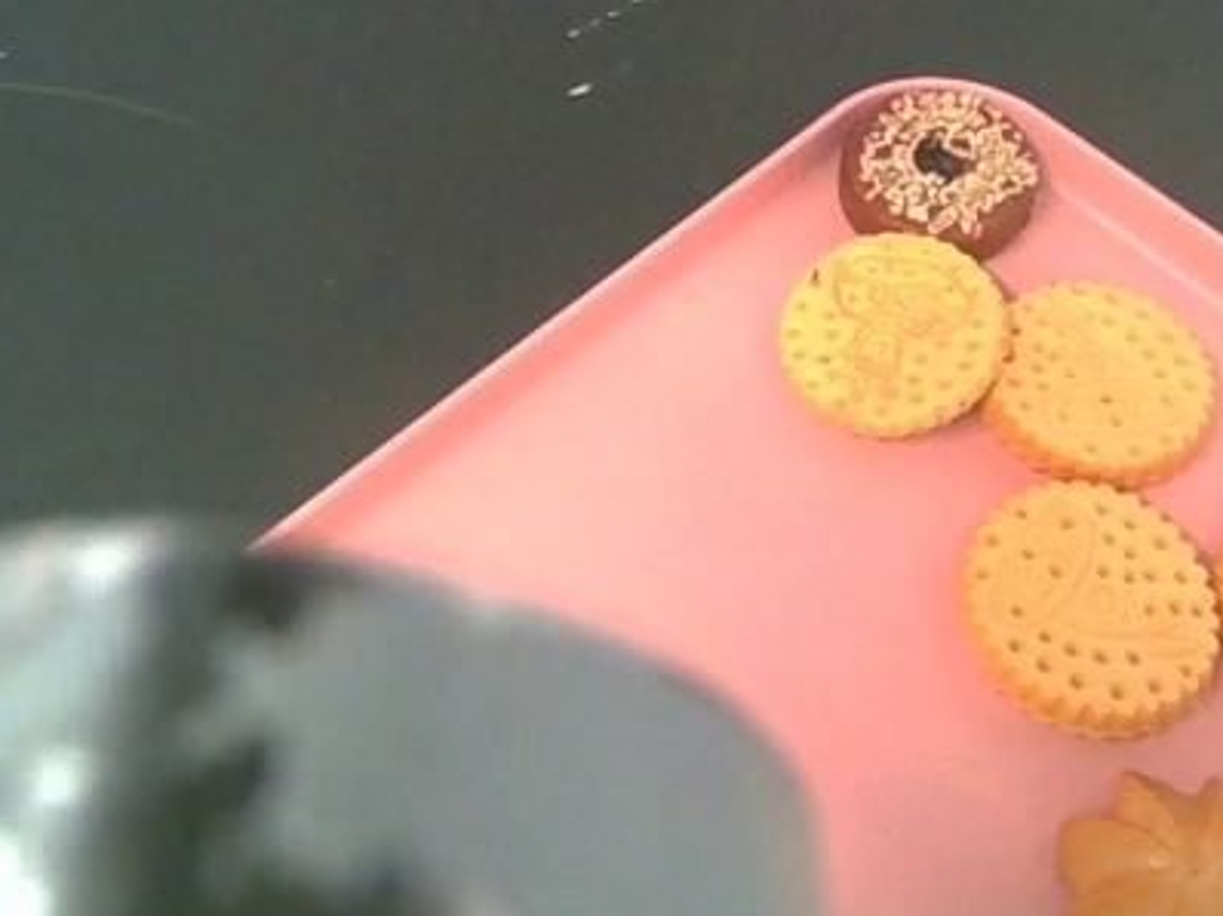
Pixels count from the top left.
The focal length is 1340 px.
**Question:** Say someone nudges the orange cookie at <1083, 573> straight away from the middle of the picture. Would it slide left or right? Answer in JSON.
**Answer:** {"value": "right"}

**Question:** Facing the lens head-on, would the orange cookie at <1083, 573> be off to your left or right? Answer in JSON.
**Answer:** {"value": "left"}

